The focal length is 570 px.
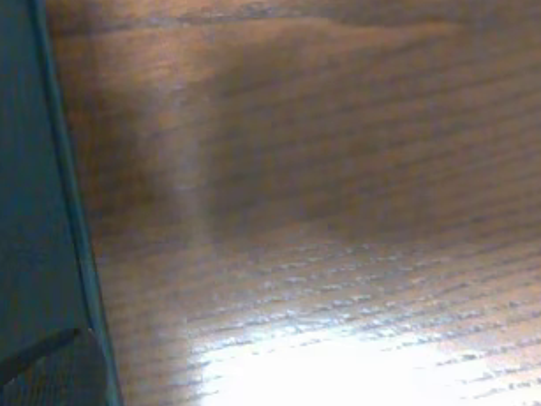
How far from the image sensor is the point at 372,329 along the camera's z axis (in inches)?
5.78

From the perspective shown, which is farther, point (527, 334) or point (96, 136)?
point (96, 136)

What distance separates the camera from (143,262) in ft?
0.520

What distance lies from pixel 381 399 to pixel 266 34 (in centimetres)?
9.9

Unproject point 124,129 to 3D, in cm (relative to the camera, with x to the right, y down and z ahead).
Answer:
(-3.7, -2.0, 15.9)

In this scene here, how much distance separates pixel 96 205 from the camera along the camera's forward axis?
16.1 centimetres

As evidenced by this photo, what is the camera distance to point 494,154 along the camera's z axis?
5.50 inches

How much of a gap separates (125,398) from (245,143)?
0.072m

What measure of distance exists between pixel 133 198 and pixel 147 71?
3.4 centimetres

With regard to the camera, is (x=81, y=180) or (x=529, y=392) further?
(x=81, y=180)

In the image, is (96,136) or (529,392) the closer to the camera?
(529,392)

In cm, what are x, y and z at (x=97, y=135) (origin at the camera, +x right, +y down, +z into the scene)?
(-4.4, -1.8, 16.1)

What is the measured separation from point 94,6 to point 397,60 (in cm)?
8.2

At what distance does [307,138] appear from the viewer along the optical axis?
0.490ft

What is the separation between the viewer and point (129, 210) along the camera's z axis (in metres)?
0.159

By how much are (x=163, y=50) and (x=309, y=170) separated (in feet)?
0.166

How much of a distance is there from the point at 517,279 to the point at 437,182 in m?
0.032

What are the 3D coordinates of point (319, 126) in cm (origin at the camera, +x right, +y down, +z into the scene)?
(1.3, -2.0, 14.9)

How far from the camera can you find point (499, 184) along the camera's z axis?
140 millimetres

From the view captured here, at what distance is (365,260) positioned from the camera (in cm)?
14.7

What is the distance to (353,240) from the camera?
0.484 feet
